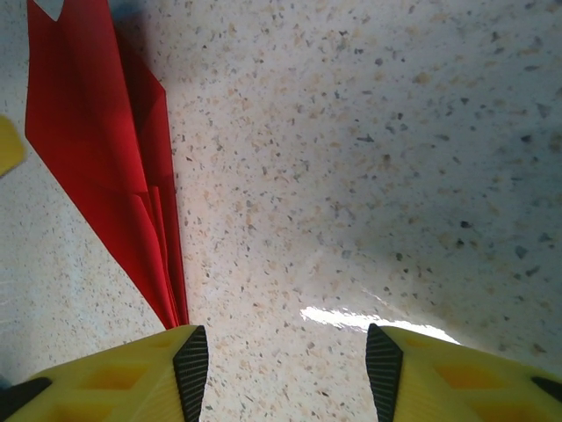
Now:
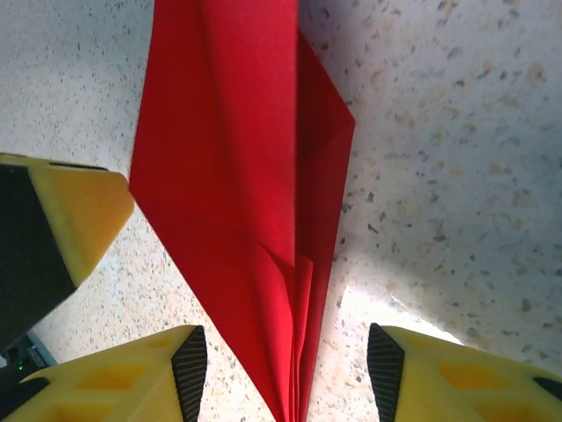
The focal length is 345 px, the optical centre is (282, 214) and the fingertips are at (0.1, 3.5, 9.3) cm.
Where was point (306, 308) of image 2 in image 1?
[161, 220]
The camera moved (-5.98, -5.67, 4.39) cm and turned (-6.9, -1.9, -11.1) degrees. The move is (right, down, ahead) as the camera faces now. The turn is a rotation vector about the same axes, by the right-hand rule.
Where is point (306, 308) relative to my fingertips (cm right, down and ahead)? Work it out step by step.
Same point in image 1: (161, 220)
Lens distortion: small
Without the rotation = (161, 220) rotated by (6.9, 1.9, 11.1) degrees = (178, 156)
Disparity in y = 156 - 308 = -152 px
Pixels from centre = 156 - 214 = -58 px
Depth = (focal length · move down - pixels from centre · move ahead) / disparity = (345 · (-5.67) - (-58) · 4.39) / (-152) = (-1956.15 - (-254.62)) / (-152) = -1701.53 / (-152) = 11.2 cm
Right of the camera = (x - centre x) · depth / focal length = (306 - 282) · 11.2 / 345 = 0.8 cm
Down from the camera = (y - centre y) · depth / focal length = (308 - 214) · 11.2 / 345 = 3.1 cm
From the fingertips = (right, down, depth) - fingertips = (0.8, 3.1, 11.2) - (0.1, 3.5, 9.3) = (0.7, -0.4, 1.9) cm
Between the fingers? no
